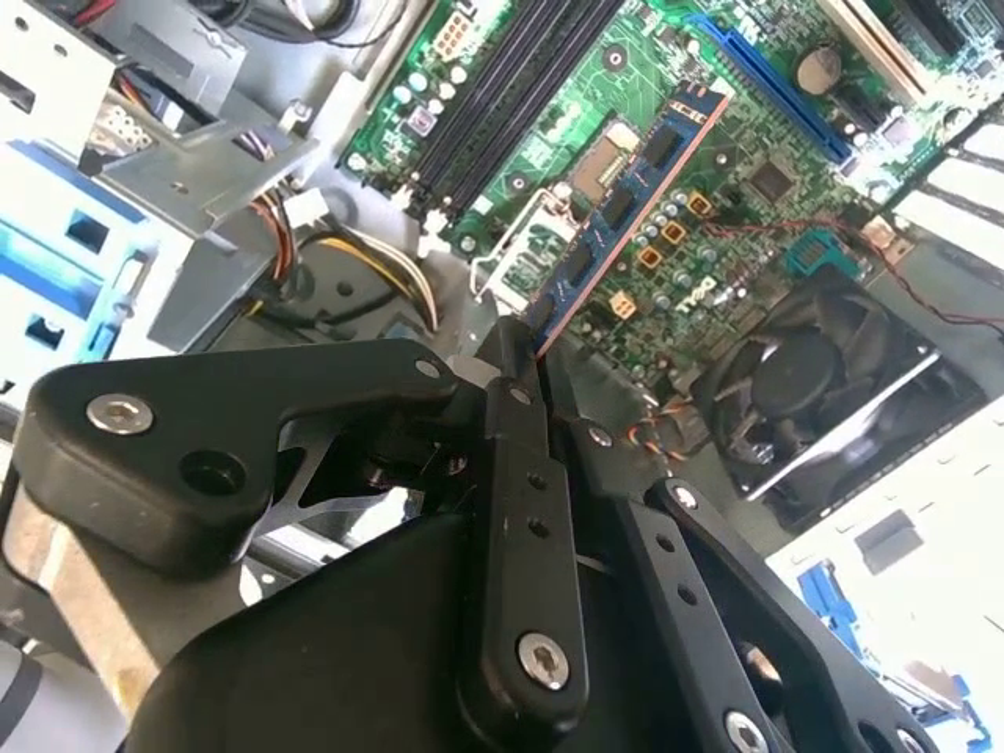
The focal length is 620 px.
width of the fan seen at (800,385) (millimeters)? 89 mm.
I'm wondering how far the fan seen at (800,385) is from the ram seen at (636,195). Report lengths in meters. 0.164 m.
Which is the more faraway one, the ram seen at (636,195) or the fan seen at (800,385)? The fan.
